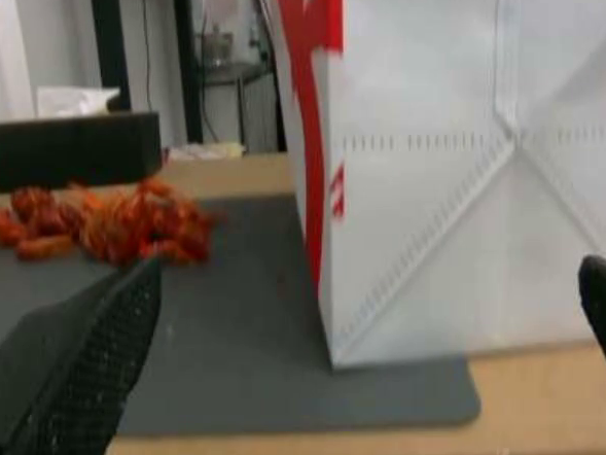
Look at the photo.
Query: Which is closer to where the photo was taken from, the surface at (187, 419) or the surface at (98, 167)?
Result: Closer: the surface at (187, 419)
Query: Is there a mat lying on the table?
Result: Yes, a dark grey one.
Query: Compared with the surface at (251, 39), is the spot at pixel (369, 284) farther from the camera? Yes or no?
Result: No
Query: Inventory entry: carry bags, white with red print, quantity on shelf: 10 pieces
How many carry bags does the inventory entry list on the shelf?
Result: The entry lists 10 pieces.
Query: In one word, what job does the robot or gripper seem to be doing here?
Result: Packing
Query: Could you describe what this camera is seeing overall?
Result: A large white bag with red markings stands on a dark grey mat on a light wooden-looking surface. To the left is a pile of reddish-orange items, with a dark box-like object just above it in view. Dark gripper parts show at the left and right edges, and some blurry furniture or equipment is in the background.
